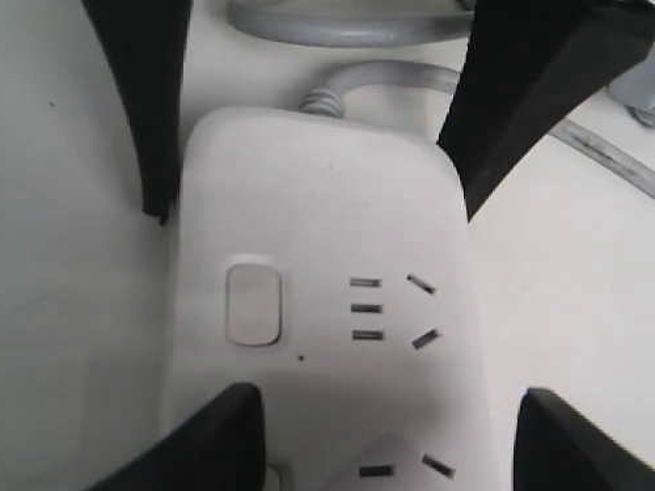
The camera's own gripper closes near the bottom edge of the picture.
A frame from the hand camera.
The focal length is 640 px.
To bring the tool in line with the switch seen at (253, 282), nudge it left.
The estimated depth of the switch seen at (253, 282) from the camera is 14 cm.
